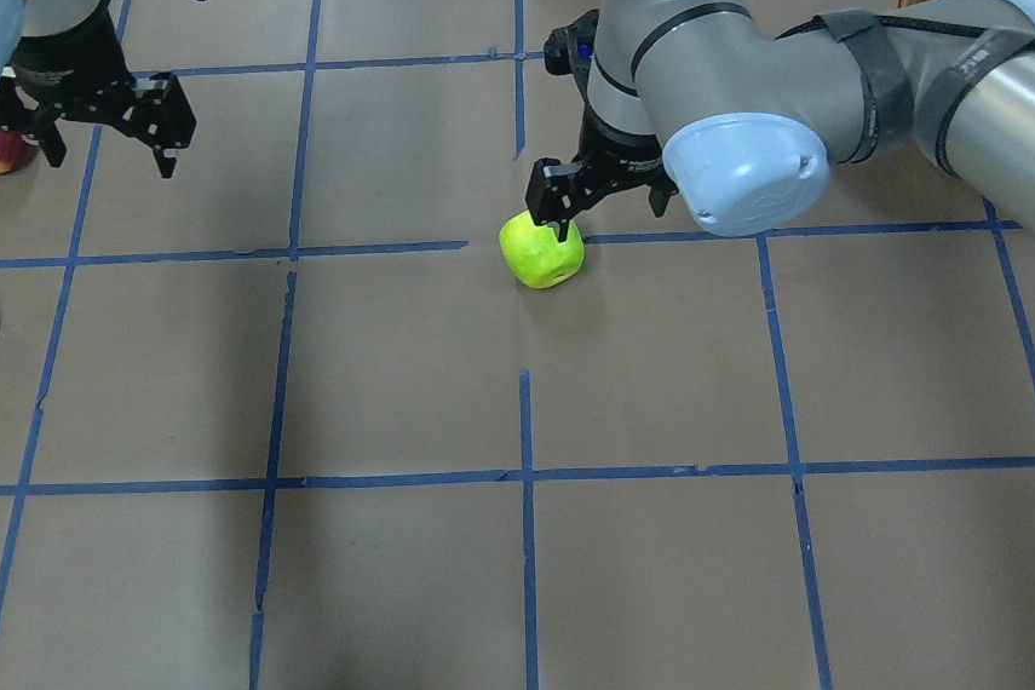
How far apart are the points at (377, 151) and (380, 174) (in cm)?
3.3
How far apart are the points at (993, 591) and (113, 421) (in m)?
0.818
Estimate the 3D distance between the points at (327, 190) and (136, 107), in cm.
29.0
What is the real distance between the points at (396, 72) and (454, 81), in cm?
7.0
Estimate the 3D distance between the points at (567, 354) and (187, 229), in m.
0.430
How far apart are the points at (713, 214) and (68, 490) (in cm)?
67.9
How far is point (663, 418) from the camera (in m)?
0.800
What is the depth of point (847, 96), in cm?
44.0
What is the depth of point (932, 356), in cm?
80.8
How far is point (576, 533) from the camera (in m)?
0.761
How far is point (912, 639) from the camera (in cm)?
71.6
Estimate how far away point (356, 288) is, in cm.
87.0
